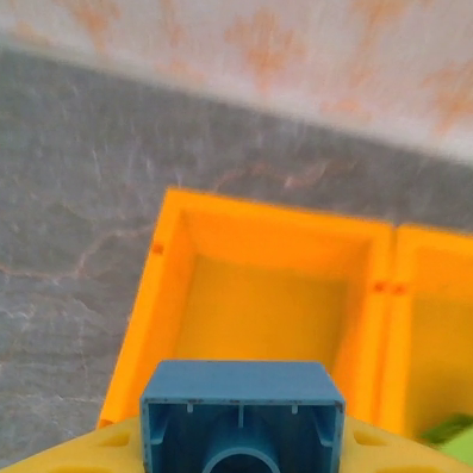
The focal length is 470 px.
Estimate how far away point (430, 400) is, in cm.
28.0
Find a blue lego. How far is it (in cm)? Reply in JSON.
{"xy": [243, 436], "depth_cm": 6.7}
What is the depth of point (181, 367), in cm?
8.0
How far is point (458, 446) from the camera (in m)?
0.241
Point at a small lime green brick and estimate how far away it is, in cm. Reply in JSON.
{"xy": [468, 439], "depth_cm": 24.2}
